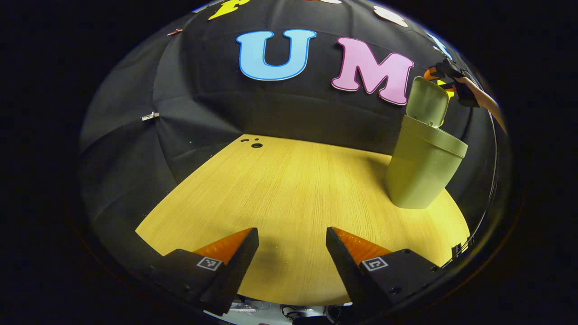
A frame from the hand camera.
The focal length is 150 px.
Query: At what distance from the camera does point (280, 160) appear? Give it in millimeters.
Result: 558 millimeters.
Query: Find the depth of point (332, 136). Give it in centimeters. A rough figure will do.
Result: 65 centimeters.
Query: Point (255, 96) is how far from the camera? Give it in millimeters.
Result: 565 millimeters.
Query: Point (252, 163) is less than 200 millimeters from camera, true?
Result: No.
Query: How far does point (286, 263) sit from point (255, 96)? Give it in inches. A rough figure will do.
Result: 27 inches.
